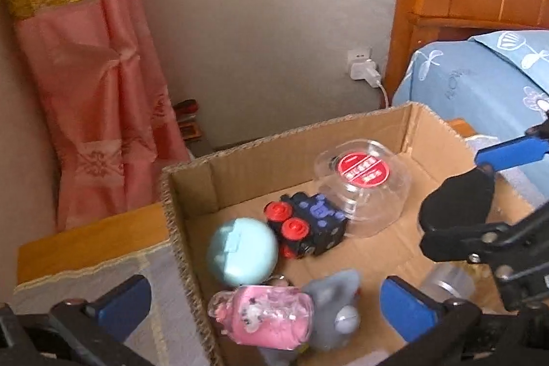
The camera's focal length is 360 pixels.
**Question:** In the photo, is the pink keychain bottle right or left of the red label?
**Answer:** Left.

**Question:** Hey, can you tell me if the red label is narrower than 1 inch?
**Answer:** Nope.

**Question:** which direction does the red label need to be dragged to reach the cardboard box located at (211,190), right or left?
**Answer:** Left.

**Question:** To head to the pink keychain bottle, should the cardboard box located at (211,190) move down or up in the image?
**Answer:** Down.

**Question:** When the red label is moved to the pink keychain bottle, is the motion up or down in the image?
**Answer:** Down.

